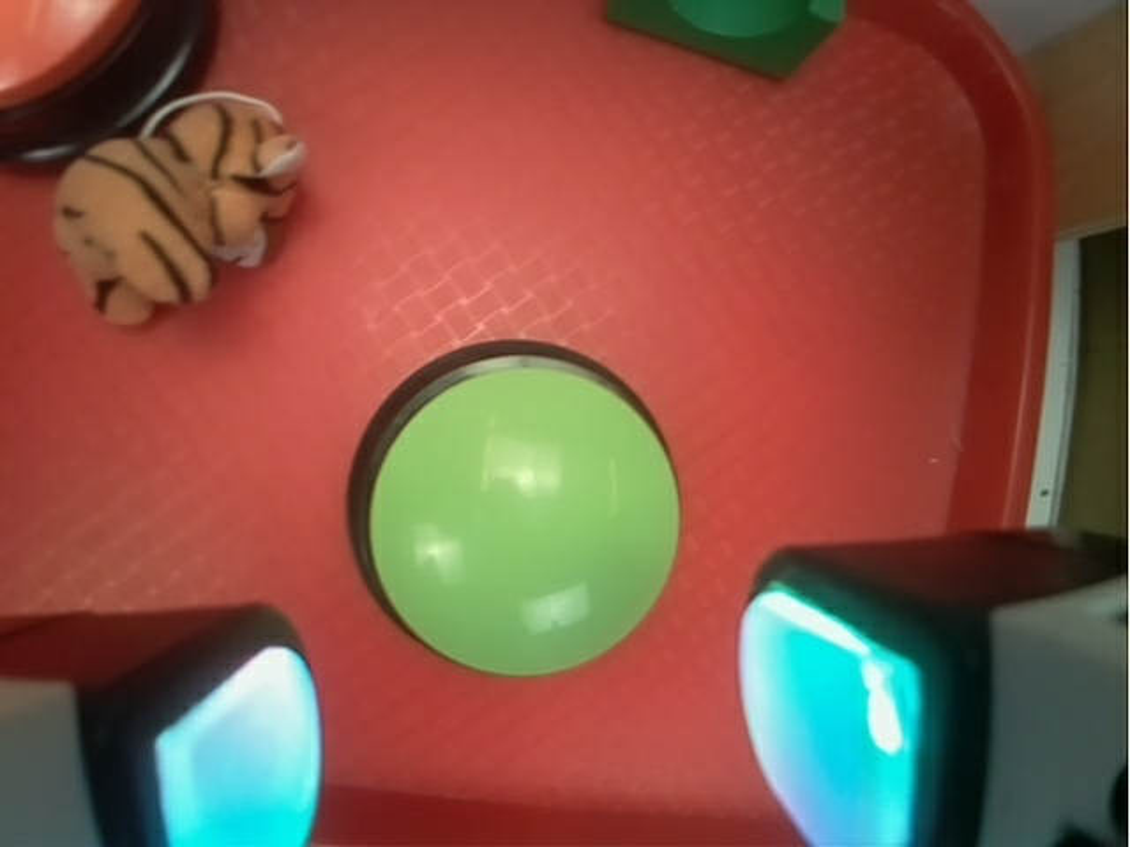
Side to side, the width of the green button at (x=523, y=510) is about seven centimetres.
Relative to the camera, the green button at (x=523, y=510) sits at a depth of thirteen centimetres.
